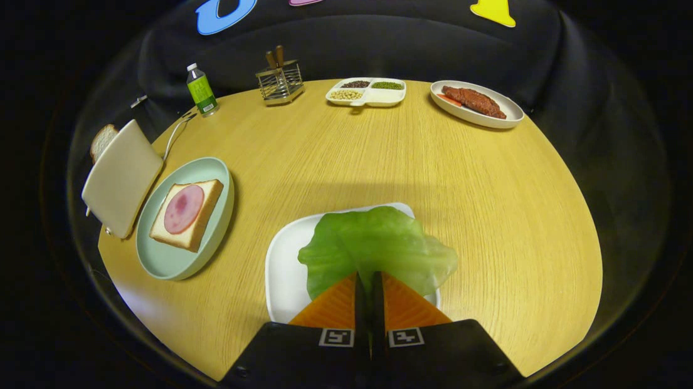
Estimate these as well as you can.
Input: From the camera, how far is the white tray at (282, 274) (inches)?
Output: 6.3 inches
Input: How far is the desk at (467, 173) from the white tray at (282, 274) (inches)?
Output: 9.4 inches
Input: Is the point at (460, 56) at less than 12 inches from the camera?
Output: no
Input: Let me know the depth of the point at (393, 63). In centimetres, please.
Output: 46.1 centimetres
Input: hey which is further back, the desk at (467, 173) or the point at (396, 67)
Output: the point at (396, 67)
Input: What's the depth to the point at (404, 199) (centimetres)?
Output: 20.7 centimetres
